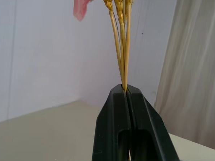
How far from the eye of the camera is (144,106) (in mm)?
69

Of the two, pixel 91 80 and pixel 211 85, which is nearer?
pixel 91 80

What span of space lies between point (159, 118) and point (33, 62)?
0.556 meters

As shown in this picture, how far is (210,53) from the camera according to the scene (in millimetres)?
1068

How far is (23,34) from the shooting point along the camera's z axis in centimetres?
47.2

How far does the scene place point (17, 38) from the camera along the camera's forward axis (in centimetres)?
45.8

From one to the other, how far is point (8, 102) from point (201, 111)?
1.292m

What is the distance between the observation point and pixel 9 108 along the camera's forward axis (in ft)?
1.592

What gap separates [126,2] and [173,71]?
4.234 ft

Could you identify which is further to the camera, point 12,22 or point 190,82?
point 190,82

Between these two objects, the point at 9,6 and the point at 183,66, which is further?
the point at 183,66

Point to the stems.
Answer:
(121,46)

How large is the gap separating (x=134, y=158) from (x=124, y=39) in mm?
67

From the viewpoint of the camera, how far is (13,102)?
1.619 ft

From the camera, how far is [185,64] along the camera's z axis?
1.185 meters

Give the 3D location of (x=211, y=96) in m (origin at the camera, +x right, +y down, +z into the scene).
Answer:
(0.817, 0.129, 1.082)

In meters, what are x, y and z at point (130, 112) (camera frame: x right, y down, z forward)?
(0.011, 0.016, 0.068)

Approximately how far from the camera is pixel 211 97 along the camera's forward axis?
108.2 cm
